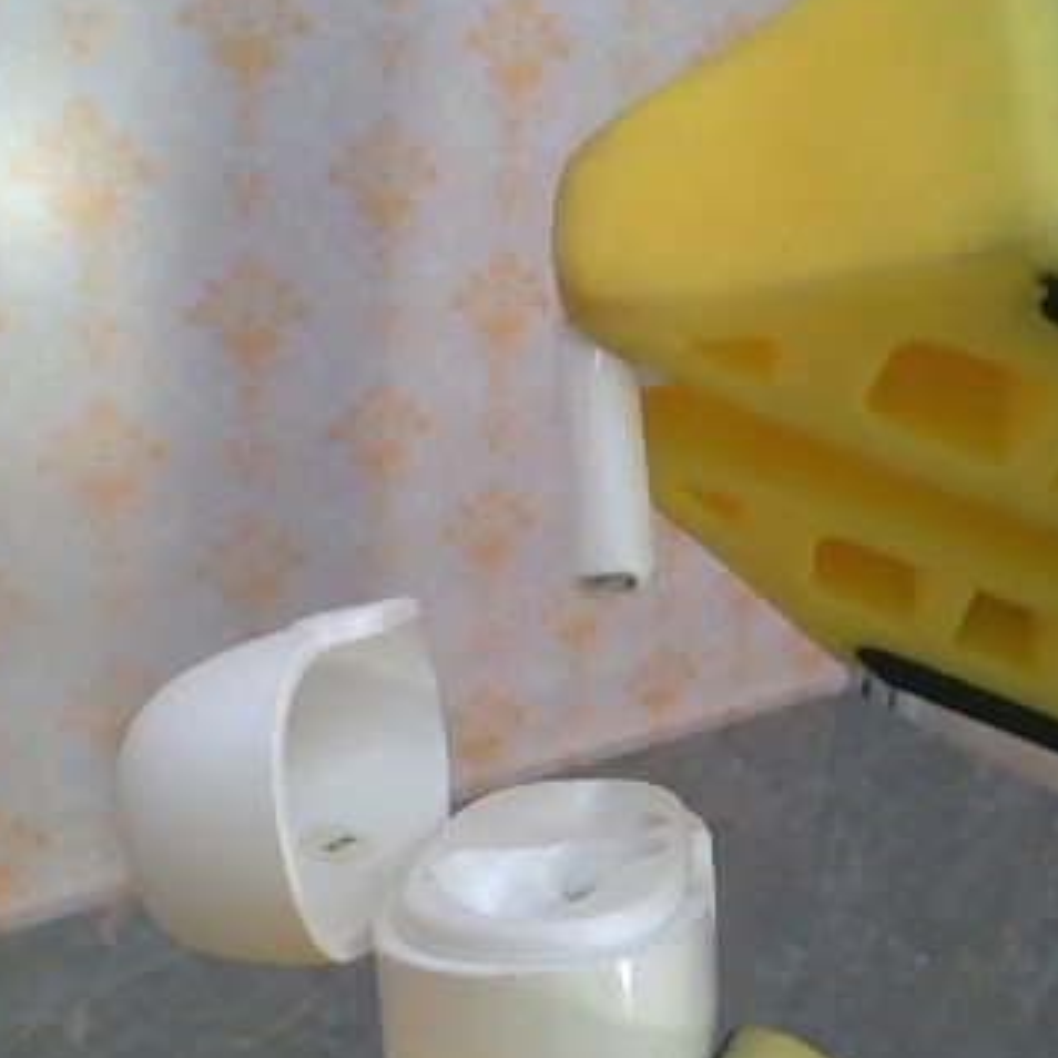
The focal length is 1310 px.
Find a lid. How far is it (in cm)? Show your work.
Pixel: (281, 826)
Edges: (255, 644), (318, 961)
Span in the image = sqrt((318 - 255)^2 + (961 - 644)^2) = 323 px
Physical span ≈ 2.0 cm
Distance from the camera = focal length * physical span / span in the image = 1310 * 2.0 / 323 = 8.1 cm
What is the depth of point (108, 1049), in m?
0.56
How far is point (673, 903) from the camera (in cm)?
7.8
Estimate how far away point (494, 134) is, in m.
0.65
